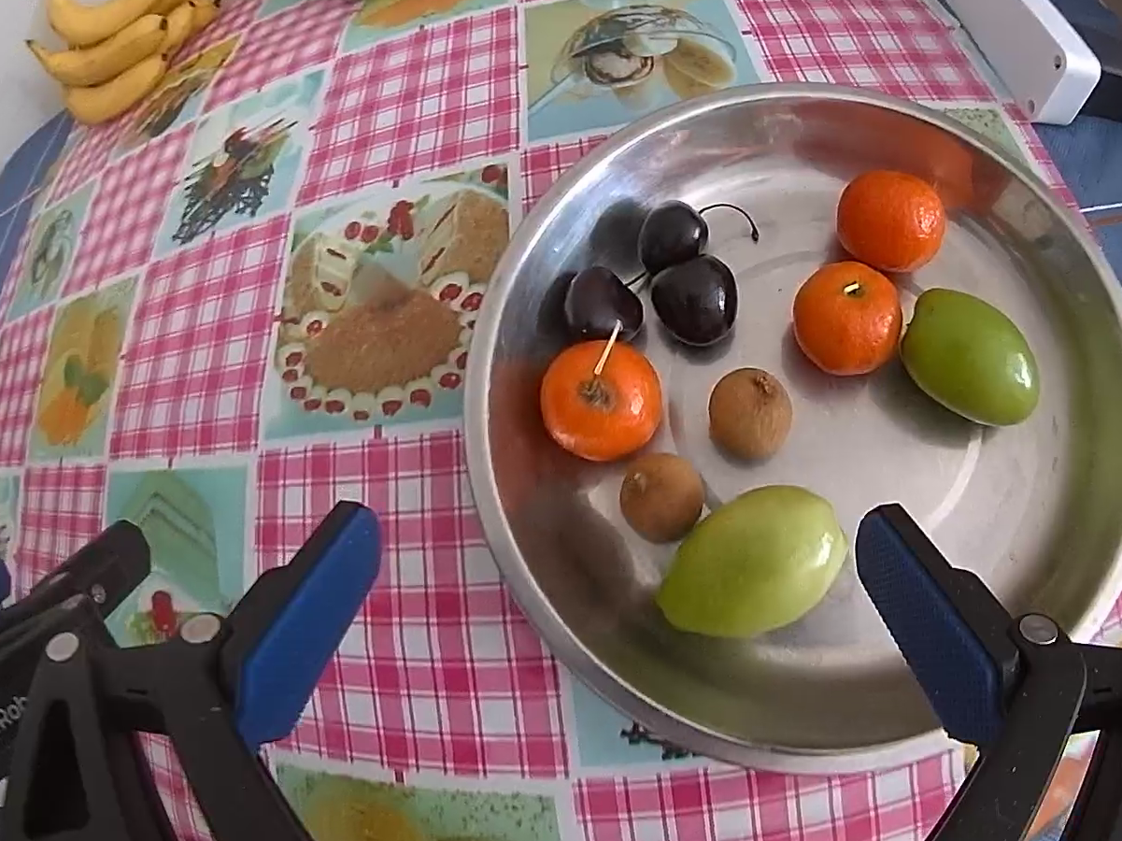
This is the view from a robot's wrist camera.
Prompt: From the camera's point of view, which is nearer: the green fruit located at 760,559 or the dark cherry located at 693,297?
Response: the green fruit

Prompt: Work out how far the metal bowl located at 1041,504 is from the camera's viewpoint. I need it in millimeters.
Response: 156 mm

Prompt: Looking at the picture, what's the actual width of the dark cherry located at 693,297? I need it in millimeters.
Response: 28 mm

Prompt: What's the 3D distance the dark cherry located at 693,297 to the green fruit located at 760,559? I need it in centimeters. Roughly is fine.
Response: 9 cm

